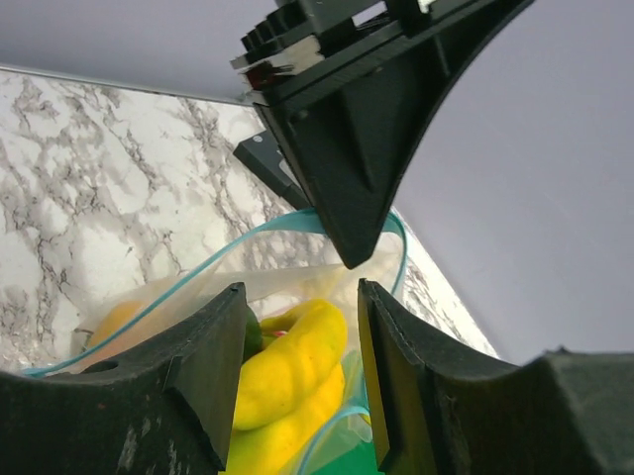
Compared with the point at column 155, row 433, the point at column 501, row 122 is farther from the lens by 592 mm.
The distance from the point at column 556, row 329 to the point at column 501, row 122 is 362 mm.
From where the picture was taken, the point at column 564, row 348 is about 637 mm away.
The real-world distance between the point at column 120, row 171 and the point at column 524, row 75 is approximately 620 mm.
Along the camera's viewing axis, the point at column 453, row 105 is 707 mm out.
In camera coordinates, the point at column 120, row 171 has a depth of 457 mm.
